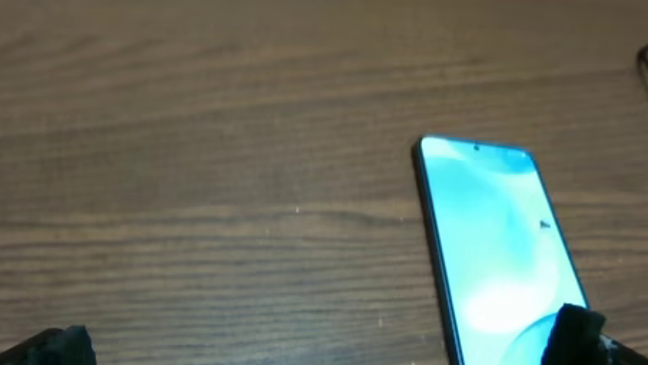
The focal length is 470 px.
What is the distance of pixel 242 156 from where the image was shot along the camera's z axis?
0.24 meters

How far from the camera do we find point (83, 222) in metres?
0.20

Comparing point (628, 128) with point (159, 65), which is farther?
point (628, 128)

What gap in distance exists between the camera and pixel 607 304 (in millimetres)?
247

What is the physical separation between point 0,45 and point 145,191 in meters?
0.12

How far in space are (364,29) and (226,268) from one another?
0.21m

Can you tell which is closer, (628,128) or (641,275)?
(641,275)

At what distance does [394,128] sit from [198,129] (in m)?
0.12

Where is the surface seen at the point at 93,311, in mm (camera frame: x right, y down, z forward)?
(-91, 51, 177)

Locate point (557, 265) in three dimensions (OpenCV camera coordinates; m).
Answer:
(0.119, 0.043, 0.241)

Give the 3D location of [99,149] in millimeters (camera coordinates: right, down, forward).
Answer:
(-109, -16, 221)

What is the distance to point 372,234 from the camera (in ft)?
0.77

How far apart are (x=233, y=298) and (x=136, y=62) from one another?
0.495 ft

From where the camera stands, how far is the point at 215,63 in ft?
0.91

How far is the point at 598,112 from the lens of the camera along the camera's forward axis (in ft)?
1.15

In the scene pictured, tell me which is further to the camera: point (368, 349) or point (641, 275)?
point (641, 275)

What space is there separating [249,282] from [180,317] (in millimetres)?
32

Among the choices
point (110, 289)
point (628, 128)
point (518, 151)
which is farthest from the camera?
point (628, 128)

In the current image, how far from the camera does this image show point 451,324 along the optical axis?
0.686 ft

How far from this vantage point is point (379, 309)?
211 mm

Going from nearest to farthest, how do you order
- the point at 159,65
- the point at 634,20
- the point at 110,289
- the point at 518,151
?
the point at 110,289
the point at 159,65
the point at 518,151
the point at 634,20

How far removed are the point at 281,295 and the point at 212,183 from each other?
65 mm

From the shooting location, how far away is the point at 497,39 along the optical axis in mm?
374
